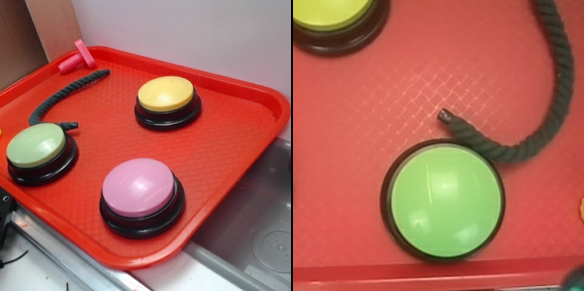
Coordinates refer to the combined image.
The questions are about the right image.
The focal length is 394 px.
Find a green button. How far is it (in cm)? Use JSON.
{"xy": [443, 200], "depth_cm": 25.1}
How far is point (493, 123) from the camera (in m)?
0.289
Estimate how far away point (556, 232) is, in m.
0.285
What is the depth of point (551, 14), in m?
0.283
